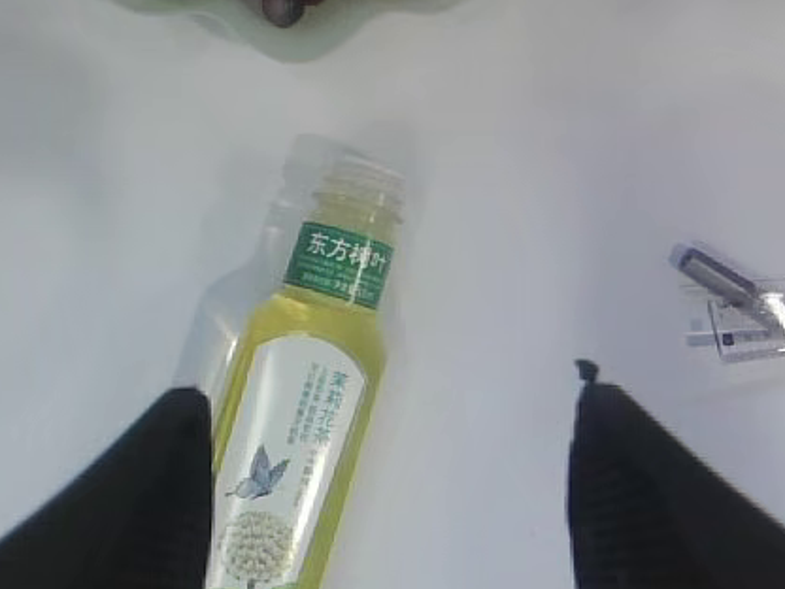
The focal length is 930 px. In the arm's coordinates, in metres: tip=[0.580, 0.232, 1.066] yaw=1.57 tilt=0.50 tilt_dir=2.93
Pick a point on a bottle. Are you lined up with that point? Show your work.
Bottle: pixel (299, 486)
Going straight down, the gripper lands at: (314, 363)
Gap right in the picture ≈ -0.005 m
Gap up in the picture ≈ -0.046 m
Picture right, in the arm's axes = (cos(yaw), sin(yaw)) = (cos(1.57), sin(1.57)) = (0.001, 1.000)
Picture up, in the arm's axes = (-sin(yaw), cos(yaw)) = (-1.000, 0.001)
Move = gap right * picture right + gap up * picture up = -0.005 * (0.001, 1.000) + (-0.046) * (-1.000, 0.001) = (0.046, -0.005) m
New position = tip + move = (0.580, 0.232) + (0.046, -0.005) = (0.626, 0.227) m
Distance to move = sqrt(0.046^2 + (-0.005)^2) = 0.046 m
Lined up (within 0.02 m)? 0.046 >= 0.02, so no
